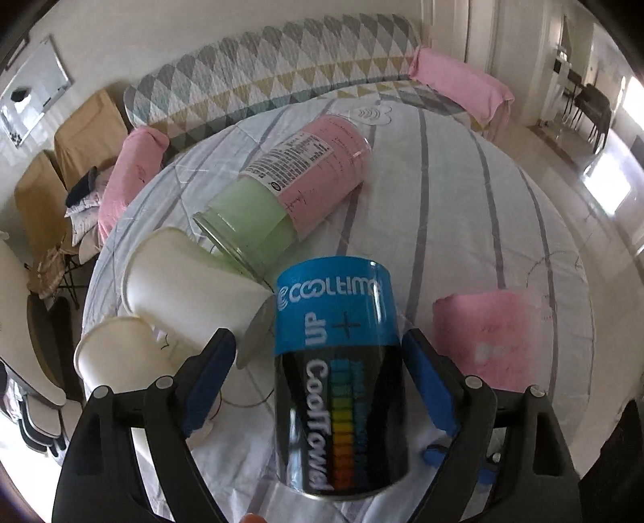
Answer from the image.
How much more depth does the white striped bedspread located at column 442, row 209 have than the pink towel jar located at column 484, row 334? 9.6 centimetres.
